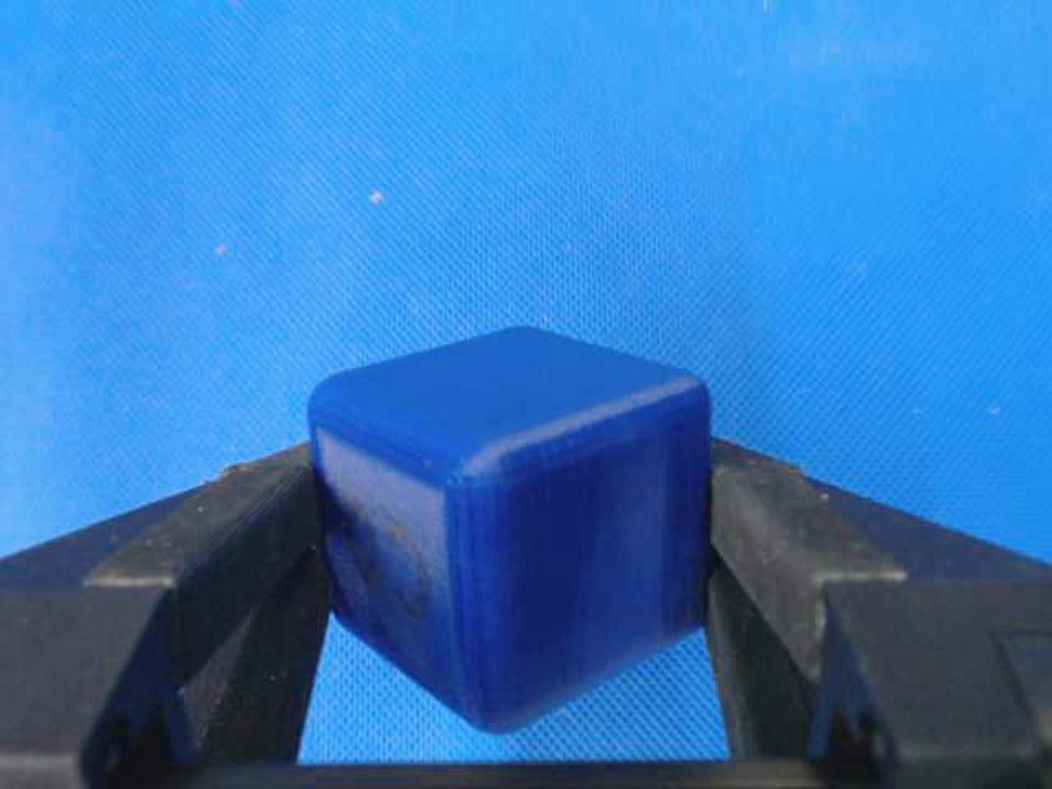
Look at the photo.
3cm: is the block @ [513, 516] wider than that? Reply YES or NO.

YES

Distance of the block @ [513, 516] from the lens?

11.4cm from the camera.

